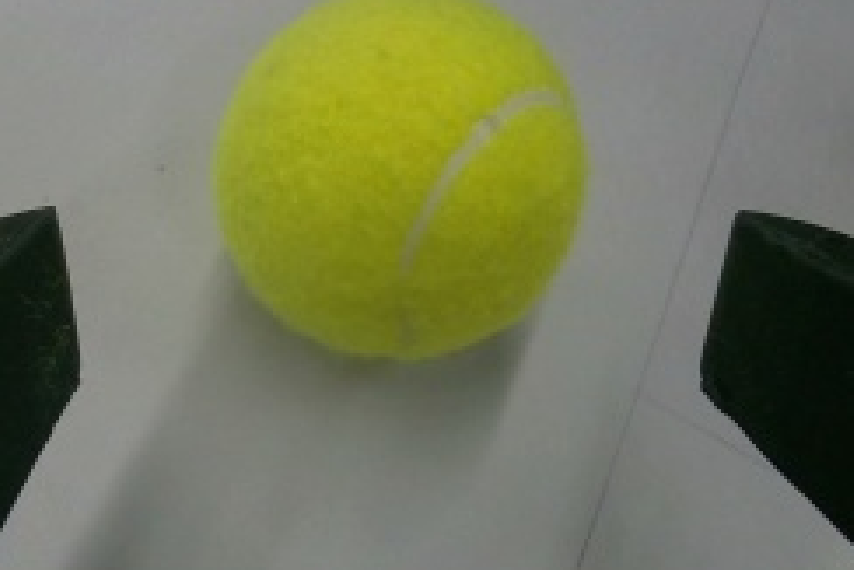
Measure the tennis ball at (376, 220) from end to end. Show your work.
Actual size ≈ 6.0 cm
Opposite edges: (318, 337), (484, 6)
Apparent size = √((484 - 318)² + (337 - 6)²) = 370 px
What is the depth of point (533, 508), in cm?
15.4
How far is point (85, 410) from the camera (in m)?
0.14
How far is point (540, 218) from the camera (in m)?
0.12
